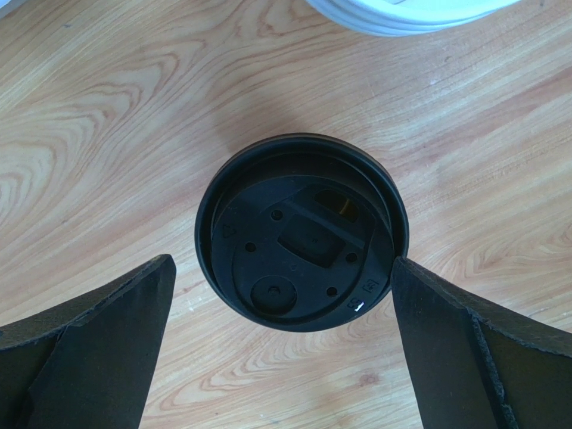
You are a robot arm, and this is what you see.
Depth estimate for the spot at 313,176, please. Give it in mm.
136 millimetres.

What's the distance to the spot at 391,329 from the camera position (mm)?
286 millimetres.

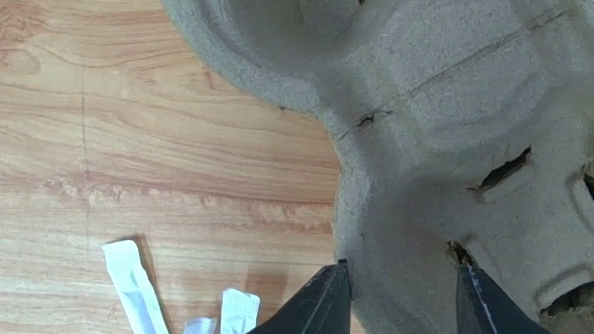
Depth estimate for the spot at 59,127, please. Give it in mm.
257 millimetres.

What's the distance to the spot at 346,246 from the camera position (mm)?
155 millimetres.

